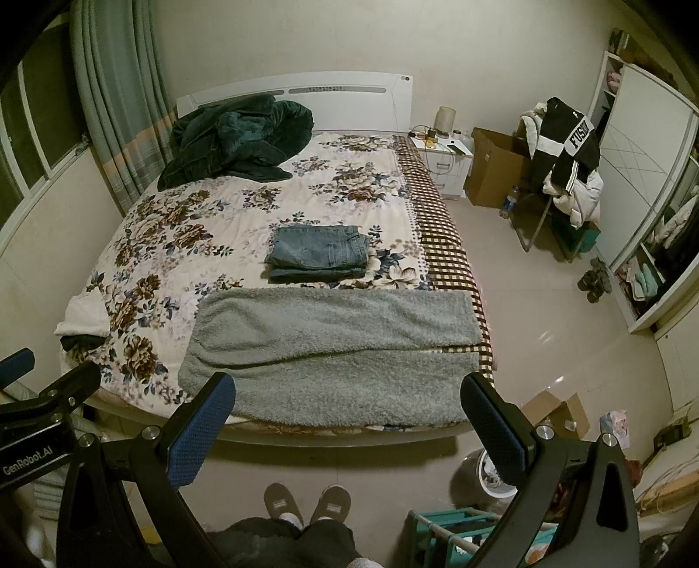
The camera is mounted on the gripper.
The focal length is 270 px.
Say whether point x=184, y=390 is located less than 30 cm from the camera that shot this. no
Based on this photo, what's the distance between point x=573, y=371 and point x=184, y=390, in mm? approx. 1853 mm
